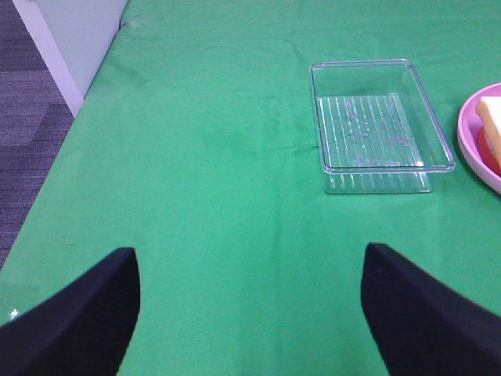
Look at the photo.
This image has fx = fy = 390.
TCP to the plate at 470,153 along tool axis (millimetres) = 305
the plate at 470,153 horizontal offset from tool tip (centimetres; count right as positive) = +25
